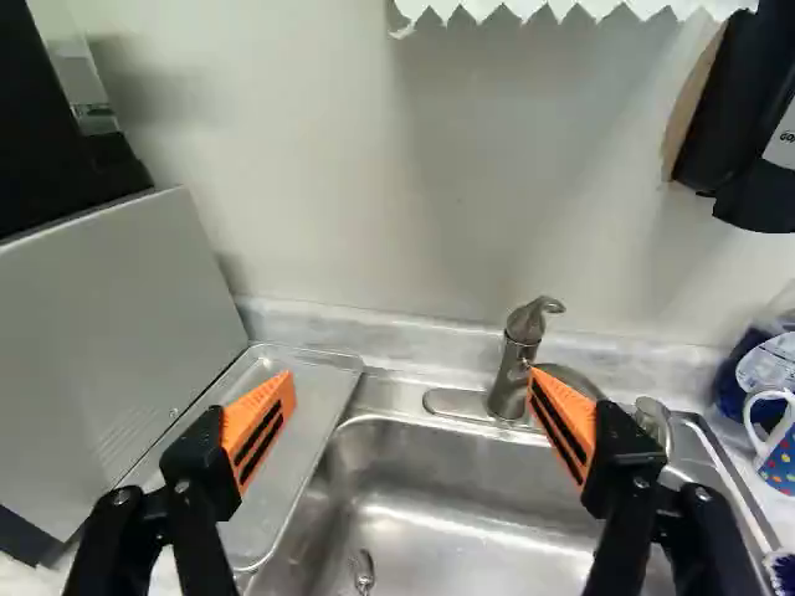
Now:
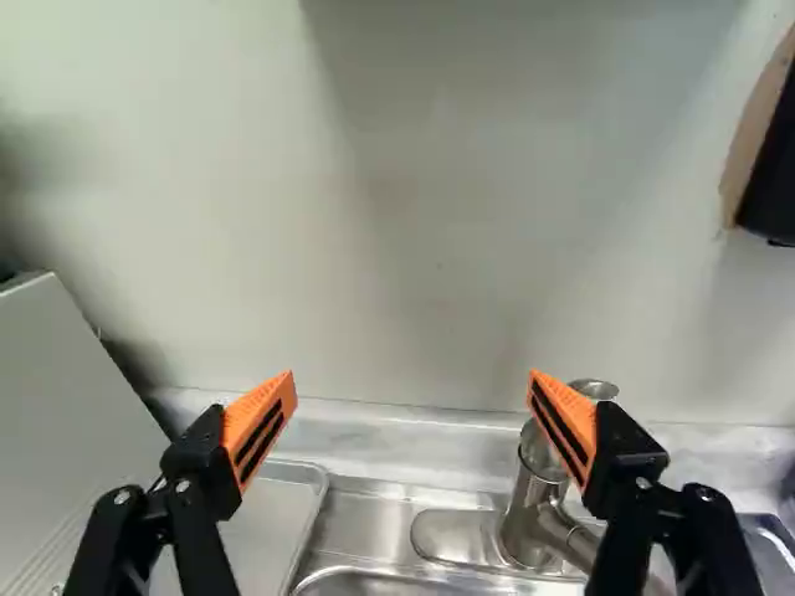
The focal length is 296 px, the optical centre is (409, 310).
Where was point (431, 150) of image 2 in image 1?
[463, 114]
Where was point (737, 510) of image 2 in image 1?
[668, 408]
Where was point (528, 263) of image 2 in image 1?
[525, 202]
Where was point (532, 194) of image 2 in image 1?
[531, 149]
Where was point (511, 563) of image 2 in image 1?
[495, 418]
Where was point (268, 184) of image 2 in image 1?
[345, 132]
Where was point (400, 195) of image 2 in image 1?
[438, 145]
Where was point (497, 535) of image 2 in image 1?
[485, 402]
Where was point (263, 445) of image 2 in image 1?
on the gripper
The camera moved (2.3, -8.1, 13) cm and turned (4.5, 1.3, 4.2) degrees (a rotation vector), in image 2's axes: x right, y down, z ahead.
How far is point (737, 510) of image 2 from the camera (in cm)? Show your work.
Same point in image 1: (668, 408)
Lens distortion: too large to triangulate
Estimated depth ≈ 34.8 cm
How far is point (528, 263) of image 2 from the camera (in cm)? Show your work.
Same point in image 1: (525, 202)
Lens distortion: small
Without the rotation = (525, 202) rotated by (-4.5, -1.3, -4.2) degrees = (507, 221)
Parallax in y = 221 − 263 = -42 px
Pixels from centre = 221 − 310 = -89 px
Depth = (focal length × move down − pixels from centre × move ahead) / parallax = (296 × (-8.1) − (-89) × 13) / (-42) = (-2397.6 − (-1157)) / (-42) = -1240.6 / (-42) = 29.5 cm
